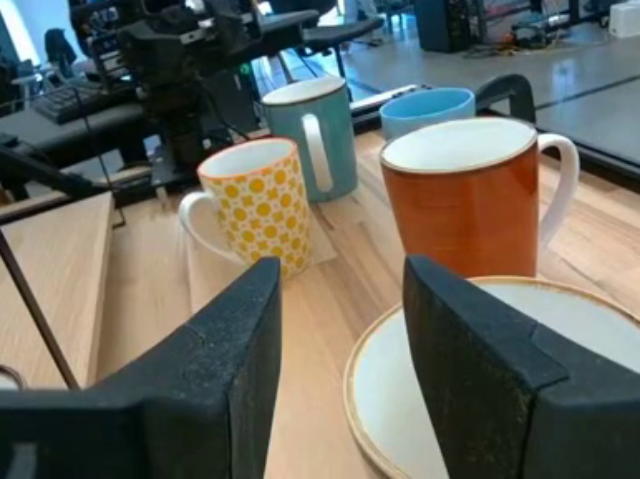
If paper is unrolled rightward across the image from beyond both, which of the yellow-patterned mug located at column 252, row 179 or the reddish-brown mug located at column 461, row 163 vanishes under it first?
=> the yellow-patterned mug
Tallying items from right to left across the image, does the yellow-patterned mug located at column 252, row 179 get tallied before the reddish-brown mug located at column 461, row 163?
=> no
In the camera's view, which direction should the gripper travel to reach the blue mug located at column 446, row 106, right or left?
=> right
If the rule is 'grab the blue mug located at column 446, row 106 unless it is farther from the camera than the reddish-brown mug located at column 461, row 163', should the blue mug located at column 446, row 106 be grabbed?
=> no
